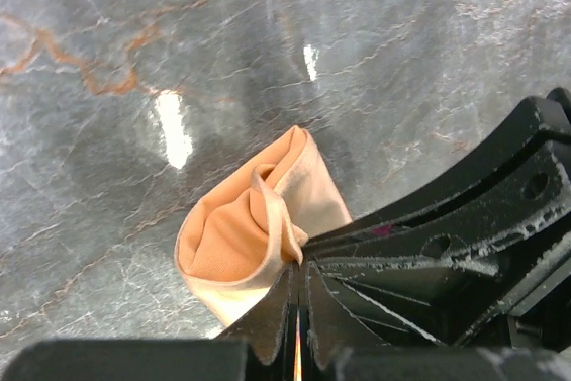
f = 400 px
1. How much does the wrist need to advance for the fingertips to be even with the napkin at (238, 236), in millimetres? Number only.
8
2. In image terms, is the napkin at (238, 236) left of the end effector? Yes or no?
Yes
